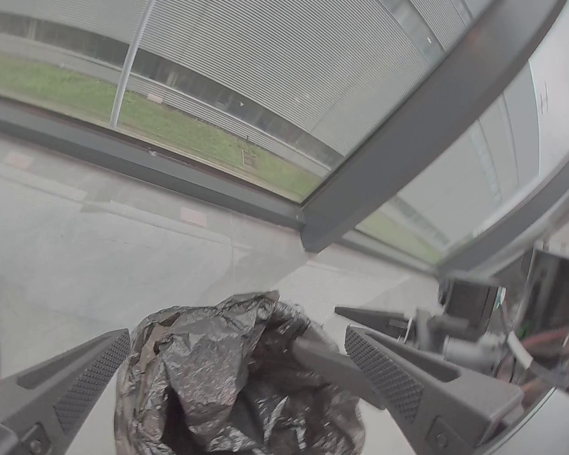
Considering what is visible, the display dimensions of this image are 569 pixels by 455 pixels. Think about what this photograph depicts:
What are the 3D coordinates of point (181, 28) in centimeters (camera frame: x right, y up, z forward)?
(-18.1, 39.2, 32.1)

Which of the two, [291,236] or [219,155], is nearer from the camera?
[219,155]

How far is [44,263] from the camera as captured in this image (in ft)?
0.809

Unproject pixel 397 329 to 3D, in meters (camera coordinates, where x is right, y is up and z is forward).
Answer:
(0.106, -0.092, 0.196)

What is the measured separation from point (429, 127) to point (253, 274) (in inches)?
22.31

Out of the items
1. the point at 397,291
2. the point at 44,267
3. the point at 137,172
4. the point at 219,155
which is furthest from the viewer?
the point at 397,291

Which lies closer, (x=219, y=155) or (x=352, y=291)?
(x=219, y=155)

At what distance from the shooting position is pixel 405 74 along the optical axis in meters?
0.497

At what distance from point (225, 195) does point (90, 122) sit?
400 mm

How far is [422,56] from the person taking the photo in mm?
463

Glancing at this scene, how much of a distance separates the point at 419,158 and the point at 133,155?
2.255 feet

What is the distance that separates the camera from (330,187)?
0.712 meters

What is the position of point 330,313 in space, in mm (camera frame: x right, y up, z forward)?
(142, -255, 671)

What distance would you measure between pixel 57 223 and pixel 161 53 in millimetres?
403

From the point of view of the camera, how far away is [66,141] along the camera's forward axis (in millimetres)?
340

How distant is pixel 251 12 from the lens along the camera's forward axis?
33.4cm

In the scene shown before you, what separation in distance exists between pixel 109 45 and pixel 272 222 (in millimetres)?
630

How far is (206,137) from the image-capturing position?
52.6 centimetres

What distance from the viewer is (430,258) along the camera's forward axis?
144.3 centimetres

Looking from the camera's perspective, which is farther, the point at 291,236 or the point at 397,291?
the point at 397,291

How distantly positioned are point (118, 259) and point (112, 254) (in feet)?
0.051

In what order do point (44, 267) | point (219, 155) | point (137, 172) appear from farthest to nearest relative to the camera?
point (219, 155) > point (137, 172) > point (44, 267)

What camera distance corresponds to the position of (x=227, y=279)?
509 mm
